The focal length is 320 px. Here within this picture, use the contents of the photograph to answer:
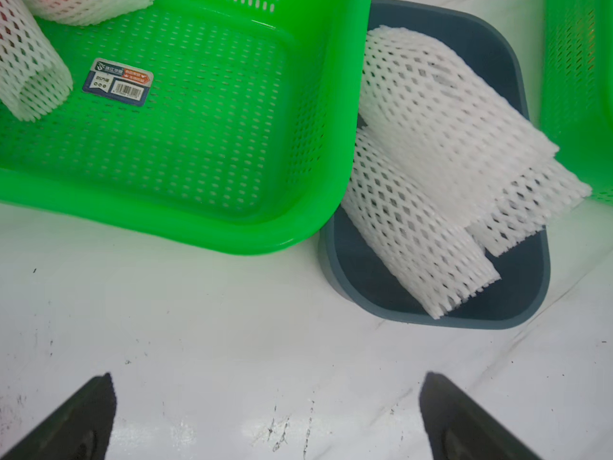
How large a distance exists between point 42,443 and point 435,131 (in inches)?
8.50

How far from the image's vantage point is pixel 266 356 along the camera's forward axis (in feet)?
0.827

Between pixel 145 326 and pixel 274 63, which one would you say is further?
pixel 274 63

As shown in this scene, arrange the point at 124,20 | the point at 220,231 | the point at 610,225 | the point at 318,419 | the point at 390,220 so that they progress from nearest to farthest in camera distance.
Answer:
the point at 220,231, the point at 390,220, the point at 318,419, the point at 124,20, the point at 610,225

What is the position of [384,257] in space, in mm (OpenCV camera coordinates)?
(52, 17, 233)

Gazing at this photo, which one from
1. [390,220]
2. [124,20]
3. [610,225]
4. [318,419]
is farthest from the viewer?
[610,225]

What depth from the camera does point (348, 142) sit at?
7.74 inches

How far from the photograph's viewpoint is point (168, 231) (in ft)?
0.534

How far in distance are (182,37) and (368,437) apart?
1.181 ft

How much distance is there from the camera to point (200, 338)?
24.3cm

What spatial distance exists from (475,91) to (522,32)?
0.268 metres

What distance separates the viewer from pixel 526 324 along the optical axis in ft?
1.016

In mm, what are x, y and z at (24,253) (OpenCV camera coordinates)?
(-217, 17, 224)

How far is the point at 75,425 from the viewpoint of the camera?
73 mm

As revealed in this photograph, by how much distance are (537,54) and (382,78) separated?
0.277 meters

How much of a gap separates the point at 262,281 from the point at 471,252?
0.487 feet

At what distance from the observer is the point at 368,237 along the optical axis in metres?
0.240

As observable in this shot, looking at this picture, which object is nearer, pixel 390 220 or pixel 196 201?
pixel 390 220

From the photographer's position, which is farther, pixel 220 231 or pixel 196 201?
pixel 196 201

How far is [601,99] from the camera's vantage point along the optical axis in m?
0.264

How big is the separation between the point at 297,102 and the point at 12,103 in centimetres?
22.3

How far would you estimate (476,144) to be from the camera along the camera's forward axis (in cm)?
19.3

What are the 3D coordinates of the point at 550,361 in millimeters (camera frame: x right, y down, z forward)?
(205, 104, 308)
